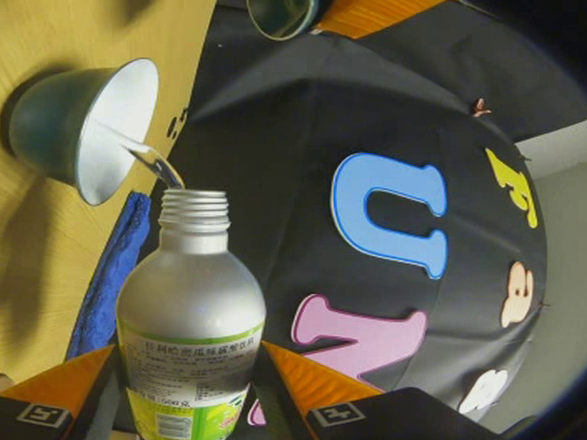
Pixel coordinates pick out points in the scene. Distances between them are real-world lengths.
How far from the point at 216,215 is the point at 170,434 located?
0.126m

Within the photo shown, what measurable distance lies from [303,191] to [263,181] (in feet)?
0.245

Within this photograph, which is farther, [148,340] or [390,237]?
[390,237]

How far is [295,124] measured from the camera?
0.482 meters

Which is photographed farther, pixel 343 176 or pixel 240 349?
pixel 343 176

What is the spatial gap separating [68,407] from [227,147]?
1.631 feet

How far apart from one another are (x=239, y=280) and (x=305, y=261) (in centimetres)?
42.6

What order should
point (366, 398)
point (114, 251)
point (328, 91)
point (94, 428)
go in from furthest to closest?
point (328, 91)
point (114, 251)
point (366, 398)
point (94, 428)

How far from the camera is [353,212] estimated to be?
1.681 ft

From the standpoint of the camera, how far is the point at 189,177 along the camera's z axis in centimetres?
50.5

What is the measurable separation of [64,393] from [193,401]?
0.181 ft

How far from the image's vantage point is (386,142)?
0.490m

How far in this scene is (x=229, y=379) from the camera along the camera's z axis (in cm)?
10.0

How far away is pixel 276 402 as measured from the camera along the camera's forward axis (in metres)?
0.088

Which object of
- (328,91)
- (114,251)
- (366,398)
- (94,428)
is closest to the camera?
(94,428)

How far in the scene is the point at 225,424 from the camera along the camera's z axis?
0.352ft

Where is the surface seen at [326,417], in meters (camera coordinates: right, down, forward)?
(0.018, 0.067, 0.068)

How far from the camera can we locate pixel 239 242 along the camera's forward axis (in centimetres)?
52.6

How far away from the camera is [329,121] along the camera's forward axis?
481 mm

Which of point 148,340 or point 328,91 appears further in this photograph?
point 328,91

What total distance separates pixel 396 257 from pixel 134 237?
472mm

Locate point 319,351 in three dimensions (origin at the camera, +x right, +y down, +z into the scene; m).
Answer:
(0.080, 0.312, 0.557)

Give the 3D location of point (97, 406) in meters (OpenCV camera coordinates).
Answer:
(-0.059, 0.072, 0.057)
